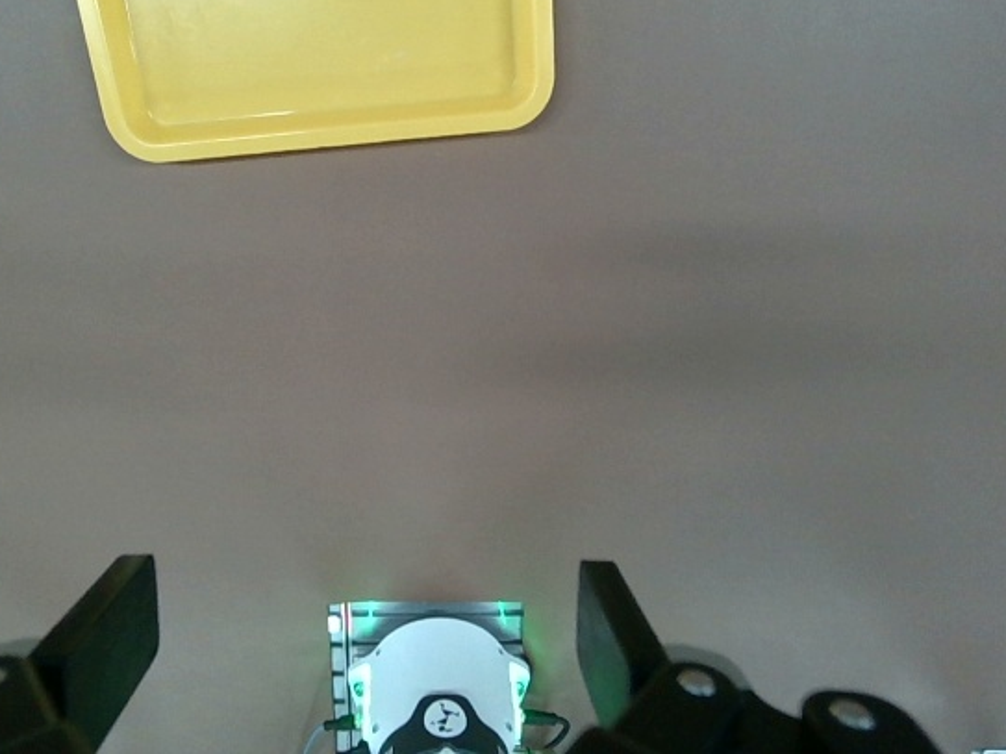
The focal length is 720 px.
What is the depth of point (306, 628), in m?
0.735
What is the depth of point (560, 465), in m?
0.671
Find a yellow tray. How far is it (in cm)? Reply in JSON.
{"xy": [315, 6], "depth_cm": 53.0}
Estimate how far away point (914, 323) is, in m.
0.626
